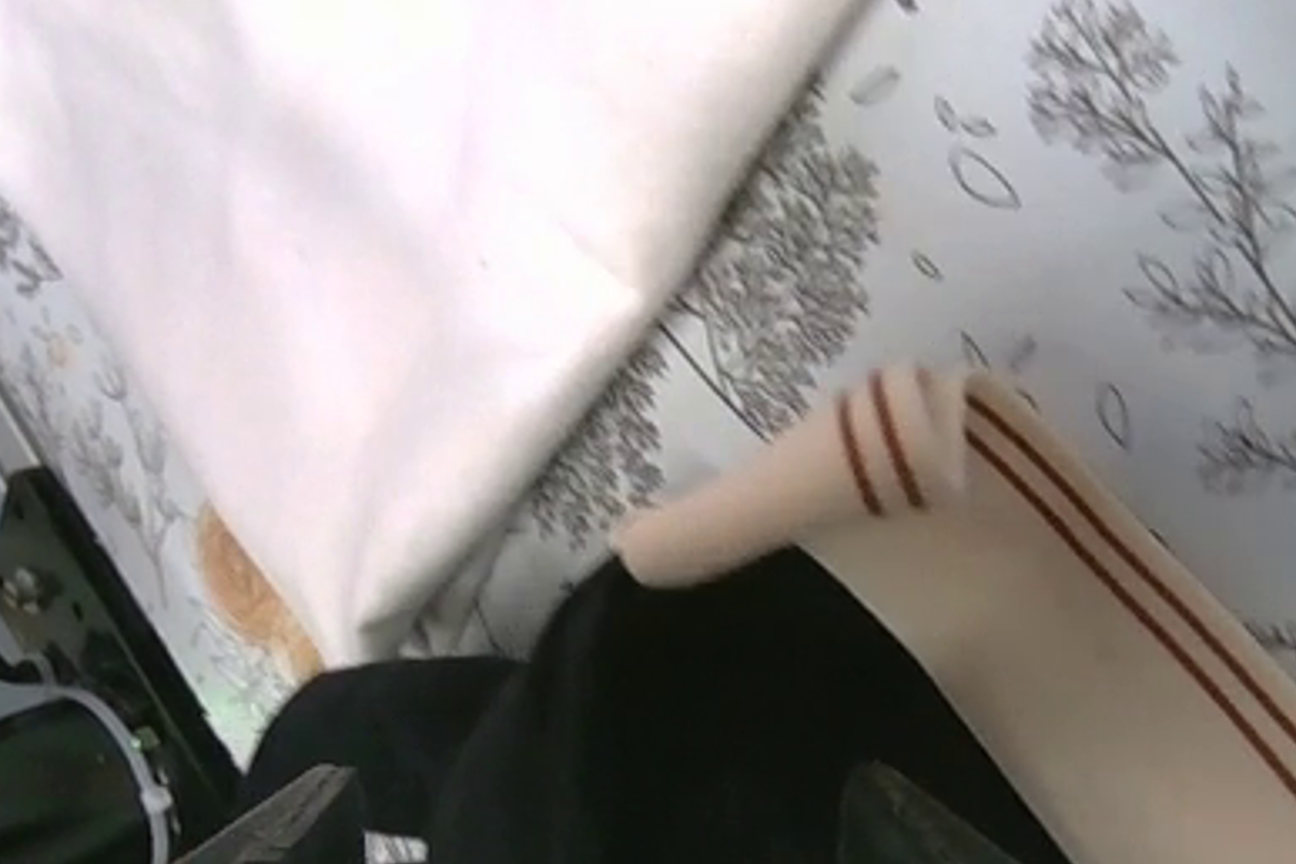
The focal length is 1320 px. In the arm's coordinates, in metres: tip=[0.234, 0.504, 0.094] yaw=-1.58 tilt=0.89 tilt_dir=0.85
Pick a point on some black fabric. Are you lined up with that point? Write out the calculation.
Black fabric: pixel (624, 792)
Where the gripper would land if lowered straight down: (764, 715)
Gap right in the picture ~ -0.011 m
Gap up in the picture ~ -0.009 m
Picture right, in the arm's axes = (cos(yaw), sin(yaw)) = (cos(-1.58), sin(-1.58)) = (-0.009, -1.000)
Picture up, in the arm's axes = (-sin(yaw), cos(yaw)) = (1.000, -0.009)
Move = gap right * picture right + gap up * picture up = -0.011 * (-0.009, -1.000) + (-0.009) * (1.000, -0.009) = (-0.009, 0.011) m
New position = tip + move = (0.234, 0.504) + (-0.009, 0.011) = (0.225, 0.515) m
Distance to move = sqrt((-0.009)**2 + 0.011**2) = 0.014 m
Lined up (within 0.02 m)? 0.014 < 0.02, so yes
